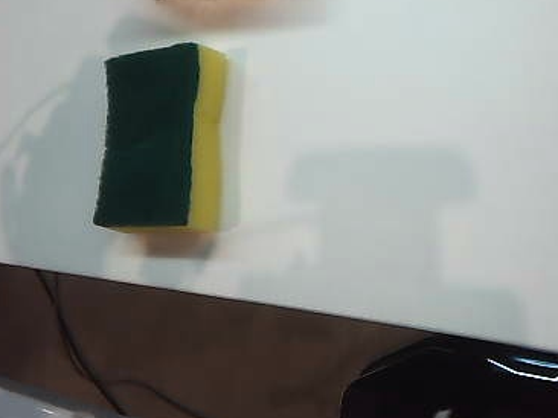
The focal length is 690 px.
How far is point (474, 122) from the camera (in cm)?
32.1
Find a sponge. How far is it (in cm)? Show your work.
Position in the image: (160, 139)
Endpoints: (156, 229), (166, 48)
Apparent size = sqrt((166 - 156)^2 + (229 - 48)^2) = 181 px
True size ≈ 10.2 cm
Distance from the camera = focal length * true size / apparent size = 690 * 10.2 / 181 = 38.9 cm
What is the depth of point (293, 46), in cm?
38.2
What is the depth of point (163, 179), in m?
0.378
